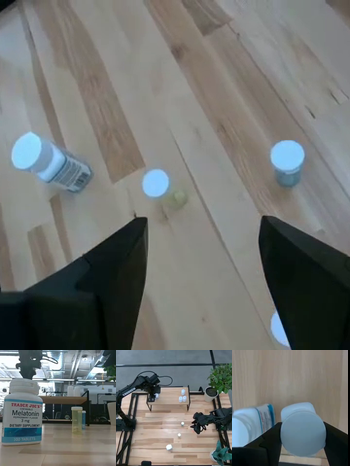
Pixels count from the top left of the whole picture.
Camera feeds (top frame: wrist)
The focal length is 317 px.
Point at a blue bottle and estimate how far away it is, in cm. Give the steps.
Location: (286, 161)
Edges: (271, 163), (302, 163)
Apparent size = 302 - 271 = 31 px
Actual size ≈ 2.4 cm
Depth = focal length × actual size / apparent size = 317 × 2.4 / 31 = 24.5 cm
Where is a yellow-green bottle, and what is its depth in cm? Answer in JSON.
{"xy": [157, 187], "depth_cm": 28.8}
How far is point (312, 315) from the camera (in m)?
0.072
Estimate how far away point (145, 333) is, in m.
0.316
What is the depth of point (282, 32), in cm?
35.8
